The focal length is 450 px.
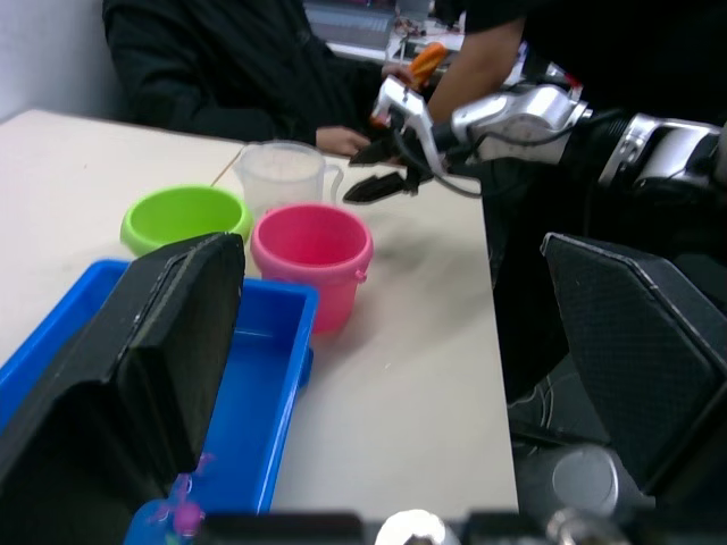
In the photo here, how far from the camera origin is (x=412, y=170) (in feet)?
1.621

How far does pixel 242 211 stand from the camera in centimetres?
43.3

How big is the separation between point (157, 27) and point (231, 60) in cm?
14.2

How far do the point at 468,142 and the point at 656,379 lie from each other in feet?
1.419

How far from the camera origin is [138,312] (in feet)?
0.203

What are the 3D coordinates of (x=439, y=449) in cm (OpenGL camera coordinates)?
(6.0, -13.8, -34.1)

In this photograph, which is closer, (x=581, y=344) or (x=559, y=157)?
(x=581, y=344)

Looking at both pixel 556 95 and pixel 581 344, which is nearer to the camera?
pixel 581 344

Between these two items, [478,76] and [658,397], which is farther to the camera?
[478,76]

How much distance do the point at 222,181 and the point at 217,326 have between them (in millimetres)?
608

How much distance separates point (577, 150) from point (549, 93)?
0.062m

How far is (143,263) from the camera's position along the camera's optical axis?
0.072 meters

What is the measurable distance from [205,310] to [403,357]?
1.149ft

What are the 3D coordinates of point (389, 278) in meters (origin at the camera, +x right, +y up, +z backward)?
(0.031, -0.010, -0.496)

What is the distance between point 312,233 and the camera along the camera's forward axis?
449 mm

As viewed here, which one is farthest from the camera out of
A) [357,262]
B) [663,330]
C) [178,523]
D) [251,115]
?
[251,115]

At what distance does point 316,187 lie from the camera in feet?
1.593

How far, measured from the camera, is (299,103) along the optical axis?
985 mm

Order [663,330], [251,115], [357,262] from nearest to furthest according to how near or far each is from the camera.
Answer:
[663,330] → [357,262] → [251,115]

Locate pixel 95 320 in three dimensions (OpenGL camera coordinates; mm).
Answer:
(-36, -7, -61)

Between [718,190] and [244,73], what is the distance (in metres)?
0.842

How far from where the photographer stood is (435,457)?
335 mm

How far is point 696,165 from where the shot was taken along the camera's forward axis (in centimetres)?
36.5
